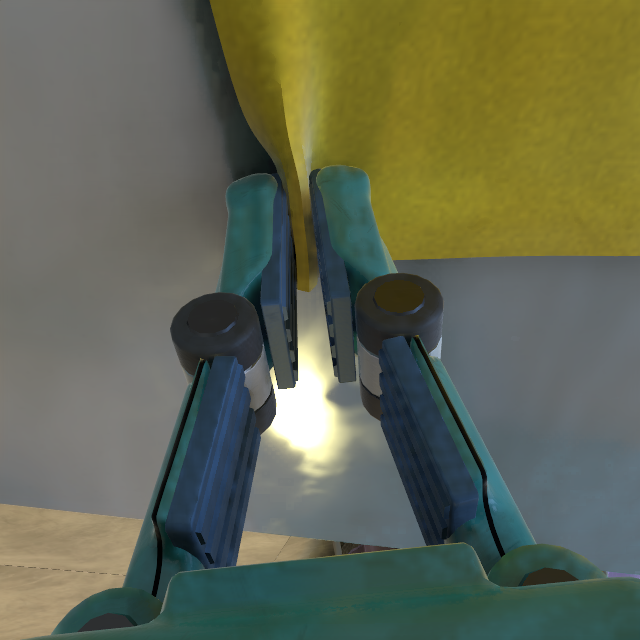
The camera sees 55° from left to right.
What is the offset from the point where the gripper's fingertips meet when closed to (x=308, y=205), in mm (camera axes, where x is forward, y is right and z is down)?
(0, 1, -10)

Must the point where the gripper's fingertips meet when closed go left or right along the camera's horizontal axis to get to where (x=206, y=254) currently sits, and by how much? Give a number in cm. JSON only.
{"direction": "left", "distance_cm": 2.5}

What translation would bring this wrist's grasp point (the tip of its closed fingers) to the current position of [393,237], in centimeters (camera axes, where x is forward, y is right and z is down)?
(1.5, 2.2, -0.5)

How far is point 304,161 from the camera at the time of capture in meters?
0.128

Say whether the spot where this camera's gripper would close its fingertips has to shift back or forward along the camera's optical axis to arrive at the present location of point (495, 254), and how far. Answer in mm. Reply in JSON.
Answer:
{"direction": "forward", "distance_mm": 20}

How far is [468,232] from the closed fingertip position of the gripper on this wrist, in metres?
0.043

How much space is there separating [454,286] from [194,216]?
7.2 centimetres

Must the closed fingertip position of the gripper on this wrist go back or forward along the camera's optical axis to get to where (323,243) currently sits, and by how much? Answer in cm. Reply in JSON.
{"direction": "back", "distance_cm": 1.9}

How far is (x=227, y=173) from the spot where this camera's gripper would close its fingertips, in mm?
26

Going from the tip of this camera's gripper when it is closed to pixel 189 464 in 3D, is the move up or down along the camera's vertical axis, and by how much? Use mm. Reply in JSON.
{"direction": "down", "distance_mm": 35}

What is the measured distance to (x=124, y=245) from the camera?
0.497ft

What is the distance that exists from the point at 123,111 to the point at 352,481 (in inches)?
6.17

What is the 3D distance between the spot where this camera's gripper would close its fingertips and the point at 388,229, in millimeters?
25

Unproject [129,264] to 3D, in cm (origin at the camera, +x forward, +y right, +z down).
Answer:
(15.6, -4.8, -1.4)

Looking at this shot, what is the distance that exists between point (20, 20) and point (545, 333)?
0.155m

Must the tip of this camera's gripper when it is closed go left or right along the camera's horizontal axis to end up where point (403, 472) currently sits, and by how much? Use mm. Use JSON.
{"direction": "right", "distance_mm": 17}

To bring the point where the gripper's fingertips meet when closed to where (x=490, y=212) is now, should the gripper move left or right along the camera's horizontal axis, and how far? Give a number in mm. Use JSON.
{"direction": "right", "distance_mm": 45}

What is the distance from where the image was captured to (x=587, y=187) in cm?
14.5

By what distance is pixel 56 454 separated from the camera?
0.207 meters

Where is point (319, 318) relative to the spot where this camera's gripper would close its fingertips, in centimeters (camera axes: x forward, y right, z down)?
(3.8, 0.3, 1.5)
